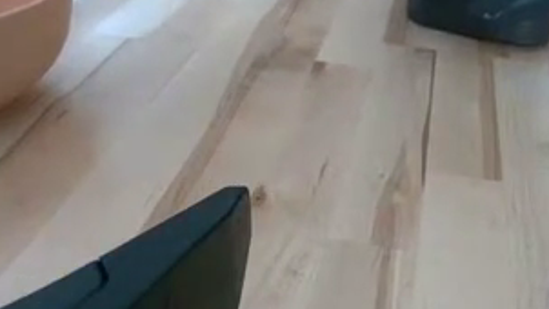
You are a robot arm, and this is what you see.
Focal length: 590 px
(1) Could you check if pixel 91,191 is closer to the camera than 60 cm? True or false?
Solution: true
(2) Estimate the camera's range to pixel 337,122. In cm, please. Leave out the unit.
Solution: 36.6
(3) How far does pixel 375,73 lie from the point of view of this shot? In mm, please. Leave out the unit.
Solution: 414
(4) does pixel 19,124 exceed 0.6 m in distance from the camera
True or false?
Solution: false
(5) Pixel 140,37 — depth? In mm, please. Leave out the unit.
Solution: 464
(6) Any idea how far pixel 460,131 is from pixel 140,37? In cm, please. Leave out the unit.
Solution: 25.4
